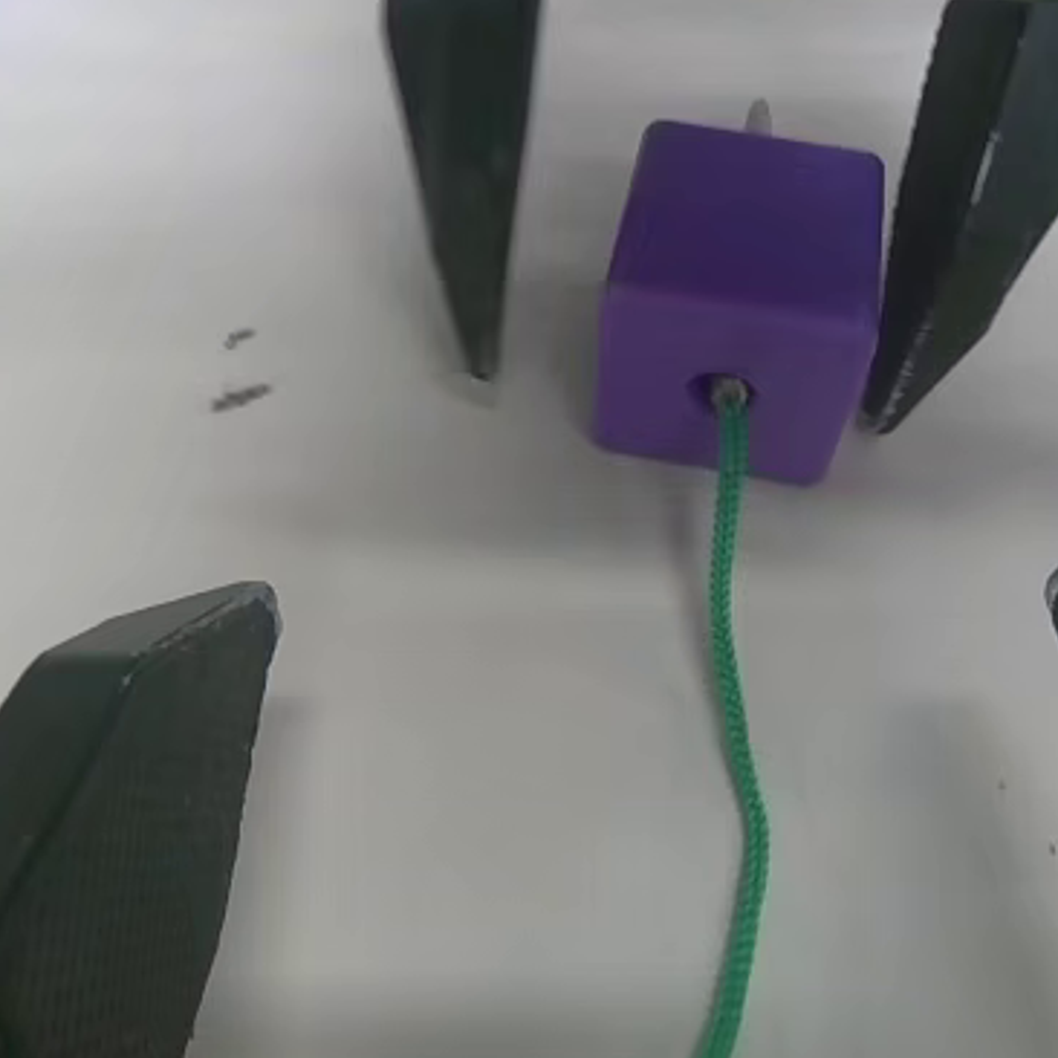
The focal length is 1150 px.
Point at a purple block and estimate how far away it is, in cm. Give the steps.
Pixel: (753, 235)
Endpoints: (610, 280), (875, 325)
Span in pixels = √((875 − 610)² + (325 − 280)²) = 269 px
True span ≈ 2.7 cm
Distance = focal length × true span / span in pixels = 1150 × 2.7 / 269 = 11.5 cm
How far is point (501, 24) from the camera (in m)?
0.112
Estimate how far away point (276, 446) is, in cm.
14.0
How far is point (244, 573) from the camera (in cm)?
13.0
